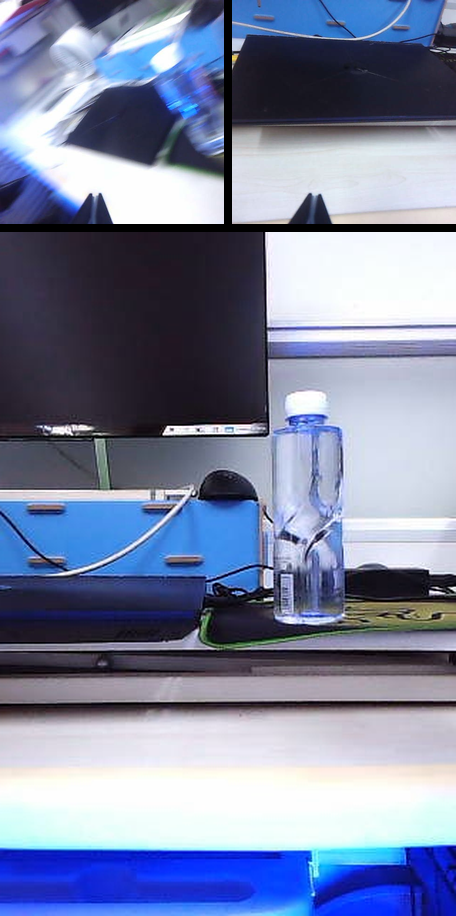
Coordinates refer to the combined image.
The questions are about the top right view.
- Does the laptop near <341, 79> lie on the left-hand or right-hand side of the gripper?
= right
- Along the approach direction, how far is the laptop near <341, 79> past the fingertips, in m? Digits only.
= 0.214
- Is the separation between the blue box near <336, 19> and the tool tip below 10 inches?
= No.
